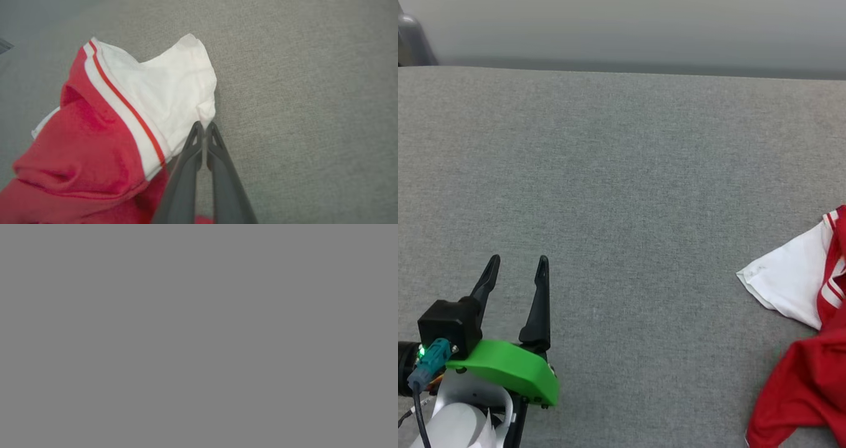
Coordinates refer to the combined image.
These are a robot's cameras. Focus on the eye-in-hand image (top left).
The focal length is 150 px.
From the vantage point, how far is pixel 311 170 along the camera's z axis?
0.381 feet

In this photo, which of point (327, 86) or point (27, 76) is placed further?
point (27, 76)

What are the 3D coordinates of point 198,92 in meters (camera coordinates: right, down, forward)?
(0.000, -0.017, 0.133)

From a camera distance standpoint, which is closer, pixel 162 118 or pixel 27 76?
pixel 162 118

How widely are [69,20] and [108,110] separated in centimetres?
29.7

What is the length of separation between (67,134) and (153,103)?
0.225 ft

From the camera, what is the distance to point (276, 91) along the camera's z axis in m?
0.139

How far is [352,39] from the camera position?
143 millimetres

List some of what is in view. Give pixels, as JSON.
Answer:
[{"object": "garment", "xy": [93, 139]}]

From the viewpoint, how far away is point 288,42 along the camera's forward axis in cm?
15.4

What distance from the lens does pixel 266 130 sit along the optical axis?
0.429 ft

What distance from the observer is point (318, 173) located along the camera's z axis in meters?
0.115

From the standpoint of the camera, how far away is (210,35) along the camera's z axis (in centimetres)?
17.7

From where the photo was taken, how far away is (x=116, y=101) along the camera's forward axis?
0.403 feet

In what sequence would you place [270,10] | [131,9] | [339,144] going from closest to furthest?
[339,144] < [270,10] < [131,9]

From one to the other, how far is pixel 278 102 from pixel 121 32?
0.744ft

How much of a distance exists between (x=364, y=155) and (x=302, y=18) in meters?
0.145

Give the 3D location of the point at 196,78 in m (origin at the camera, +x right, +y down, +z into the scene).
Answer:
(-0.002, -0.030, 0.140)
